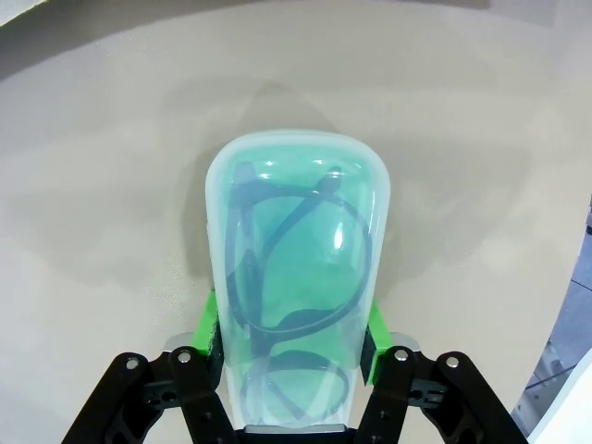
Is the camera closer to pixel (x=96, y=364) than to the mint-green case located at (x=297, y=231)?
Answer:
No.
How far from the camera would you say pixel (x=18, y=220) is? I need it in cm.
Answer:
Roughly 12.5 centimetres.
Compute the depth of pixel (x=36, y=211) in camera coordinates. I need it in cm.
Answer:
Roughly 12.4 centimetres.
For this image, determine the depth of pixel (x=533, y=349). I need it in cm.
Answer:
Roughly 19.2 centimetres.
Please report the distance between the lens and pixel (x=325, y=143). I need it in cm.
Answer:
Roughly 10.2 centimetres.
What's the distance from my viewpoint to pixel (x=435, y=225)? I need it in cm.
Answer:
Roughly 14.2 centimetres.
